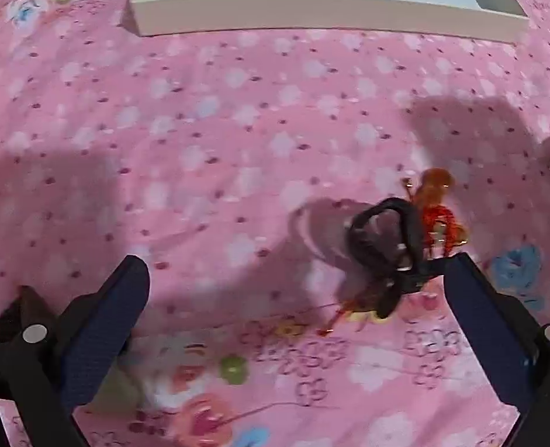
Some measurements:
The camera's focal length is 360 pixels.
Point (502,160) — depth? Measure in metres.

about 0.204 m

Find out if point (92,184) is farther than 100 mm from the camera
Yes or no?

yes

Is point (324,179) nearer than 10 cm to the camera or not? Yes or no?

no

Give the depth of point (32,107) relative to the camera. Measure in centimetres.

about 20.1 cm

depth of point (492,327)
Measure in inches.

about 3.0 in

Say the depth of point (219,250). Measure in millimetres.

about 180 mm

